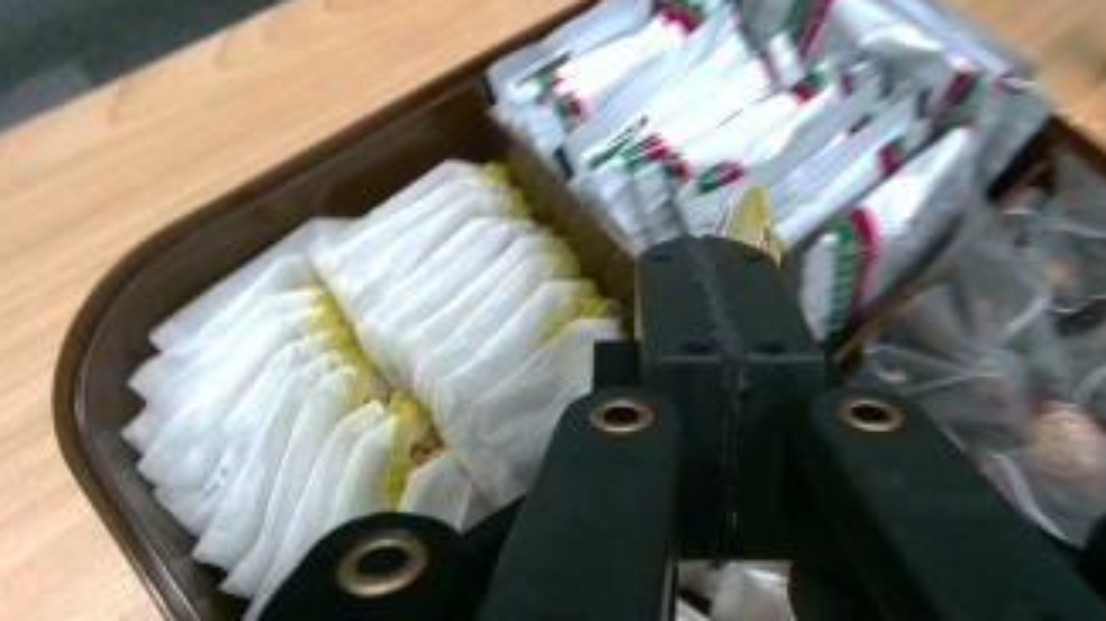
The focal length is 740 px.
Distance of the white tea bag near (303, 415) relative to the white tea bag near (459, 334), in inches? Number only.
1.7

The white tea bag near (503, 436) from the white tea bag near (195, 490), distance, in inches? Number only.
2.8

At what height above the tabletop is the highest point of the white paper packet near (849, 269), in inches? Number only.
2.7

